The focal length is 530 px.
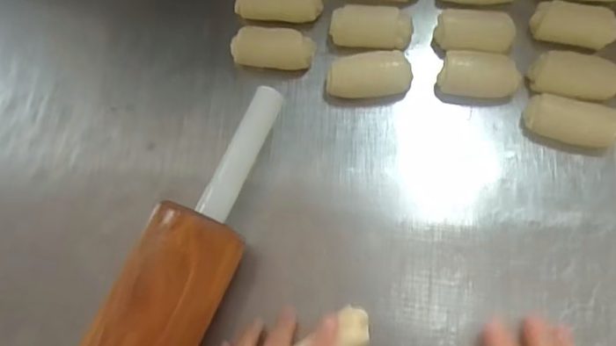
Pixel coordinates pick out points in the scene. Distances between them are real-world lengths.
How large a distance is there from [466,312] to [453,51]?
224 millimetres

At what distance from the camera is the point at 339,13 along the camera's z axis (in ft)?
1.574

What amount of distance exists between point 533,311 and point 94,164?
1.307 feet

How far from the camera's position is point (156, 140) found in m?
0.487

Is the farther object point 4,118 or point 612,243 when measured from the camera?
point 4,118

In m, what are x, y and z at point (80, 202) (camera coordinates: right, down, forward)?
(-0.204, 0.026, 0.470)

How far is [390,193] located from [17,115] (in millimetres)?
356

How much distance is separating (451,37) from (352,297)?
0.247m

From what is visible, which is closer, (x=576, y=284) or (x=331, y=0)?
(x=576, y=284)

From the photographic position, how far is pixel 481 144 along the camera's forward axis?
46.4cm

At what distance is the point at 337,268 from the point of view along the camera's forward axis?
44.4 centimetres

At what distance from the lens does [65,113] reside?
50.0cm

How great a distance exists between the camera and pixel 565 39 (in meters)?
0.466

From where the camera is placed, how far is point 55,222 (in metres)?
0.467

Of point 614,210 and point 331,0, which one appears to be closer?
point 614,210

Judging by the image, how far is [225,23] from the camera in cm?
50.7

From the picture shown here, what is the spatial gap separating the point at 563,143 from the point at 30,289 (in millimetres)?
472

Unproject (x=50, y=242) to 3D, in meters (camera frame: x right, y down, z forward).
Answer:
(-0.225, 0.061, 0.461)

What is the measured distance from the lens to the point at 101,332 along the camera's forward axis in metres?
0.367

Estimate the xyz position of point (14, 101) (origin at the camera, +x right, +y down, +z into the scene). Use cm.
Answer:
(-27.9, -6.8, 50.0)

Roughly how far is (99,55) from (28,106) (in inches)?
3.23
